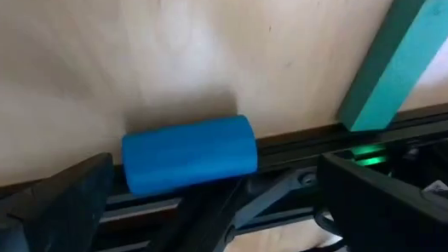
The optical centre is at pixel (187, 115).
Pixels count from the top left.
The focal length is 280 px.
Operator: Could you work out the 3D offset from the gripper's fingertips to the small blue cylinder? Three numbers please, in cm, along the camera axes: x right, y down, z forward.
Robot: (-1.2, 0.0, 1.6)
